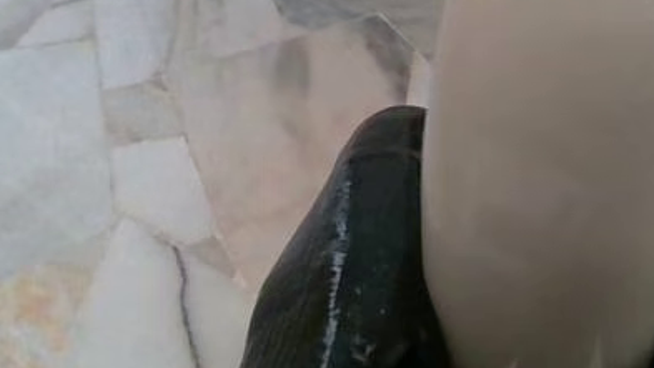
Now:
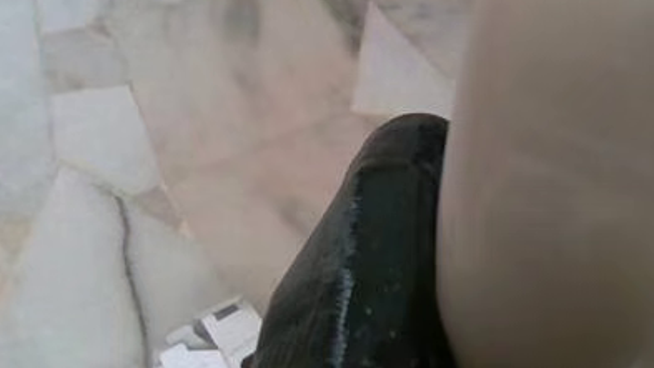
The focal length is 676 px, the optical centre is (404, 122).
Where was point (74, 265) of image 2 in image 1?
[133, 314]
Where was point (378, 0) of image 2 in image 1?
[423, 49]
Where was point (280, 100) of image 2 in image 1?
[329, 149]
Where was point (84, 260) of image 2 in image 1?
[142, 309]
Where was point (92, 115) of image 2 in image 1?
[150, 167]
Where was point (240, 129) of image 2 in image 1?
[291, 177]
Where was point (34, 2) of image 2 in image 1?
[96, 60]
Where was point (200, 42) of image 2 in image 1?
[251, 94]
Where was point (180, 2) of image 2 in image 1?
[232, 56]
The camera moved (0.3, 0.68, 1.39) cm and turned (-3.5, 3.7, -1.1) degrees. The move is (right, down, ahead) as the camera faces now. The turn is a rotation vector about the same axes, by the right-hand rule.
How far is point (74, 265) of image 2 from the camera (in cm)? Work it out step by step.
In image 1: (133, 314)
Lens distortion: small
Without the rotation = (133, 314) rotated by (3.5, -3.7, 1.1) degrees = (82, 269)
Shift in x = 82 - 74 = 8 px, too small to triangulate
Estimated depth ~ 75.6 cm
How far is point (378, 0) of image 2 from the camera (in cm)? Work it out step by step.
In image 1: (423, 49)
Lens distortion: small
Without the rotation = (423, 49) rotated by (3.5, -3.7, 1.1) degrees = (381, 7)
Shift in y = 7 - 0 = 7 px, too small to triangulate
Estimated depth ~ 113.5 cm
